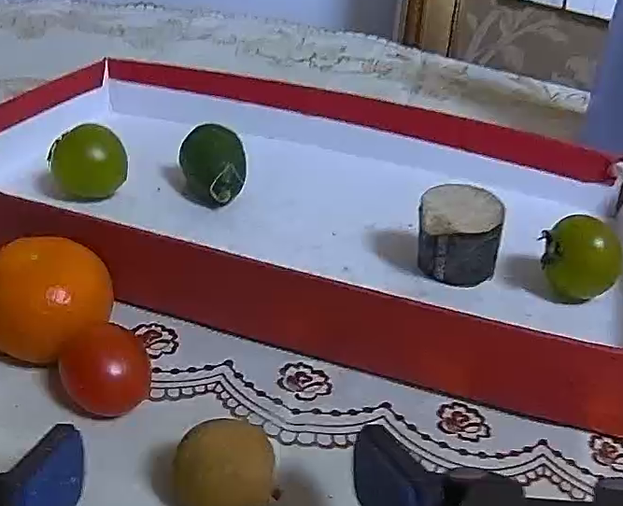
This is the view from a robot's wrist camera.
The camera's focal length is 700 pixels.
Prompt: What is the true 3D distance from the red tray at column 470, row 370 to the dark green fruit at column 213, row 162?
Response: Roughly 6.0 in in a straight line.

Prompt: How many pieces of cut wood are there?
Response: Just one.

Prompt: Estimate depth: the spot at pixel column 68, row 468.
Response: Looks like 4.4 in.

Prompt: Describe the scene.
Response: A shallow red box with a white inside sits on a patterned tablecloth, holding two round green fruits, a dark green oval item and a short piece of cut wood. In front of it are an orange fruit, a small red tomato-like fruit and a yellowish-brown round fruit. Dark gripper fingers show at the bottom edge.

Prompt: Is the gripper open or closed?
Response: It's open.

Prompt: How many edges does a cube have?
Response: A cube has twelve edges.

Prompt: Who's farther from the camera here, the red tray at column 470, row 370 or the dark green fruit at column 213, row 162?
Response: The dark green fruit is the farther one.

